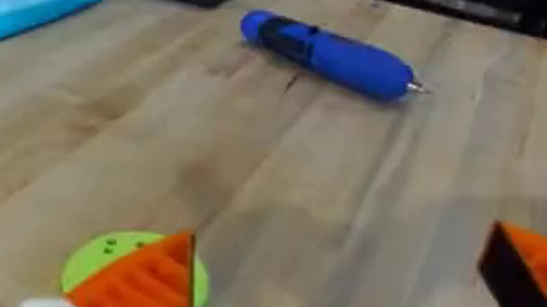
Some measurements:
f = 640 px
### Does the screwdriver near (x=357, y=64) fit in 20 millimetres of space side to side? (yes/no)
No

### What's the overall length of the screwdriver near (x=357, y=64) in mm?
End to end, the screwdriver near (x=357, y=64) spans about 212 millimetres.

